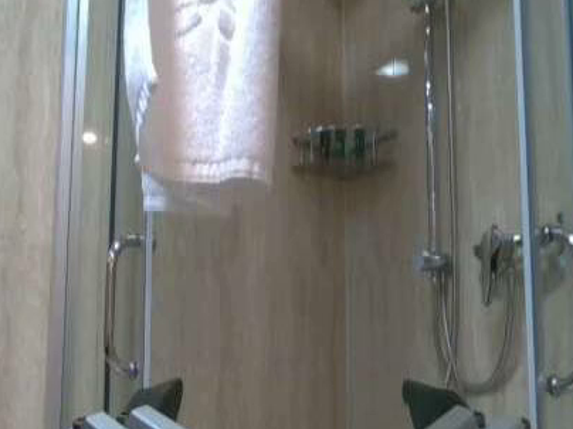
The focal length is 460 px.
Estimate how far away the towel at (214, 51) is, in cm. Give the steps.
Actual span ≈ 15.2 cm
Edges: (126, 49), (277, 54)
Span in pixels = √((277 - 126)² + (54 - 49)²) = 151 px
Distance from the camera = focal length × actual span / span in pixels = 460 × 15.2 / 151 = 46.3 cm
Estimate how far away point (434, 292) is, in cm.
120.3
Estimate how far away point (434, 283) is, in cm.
120.4
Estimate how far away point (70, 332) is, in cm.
101.3
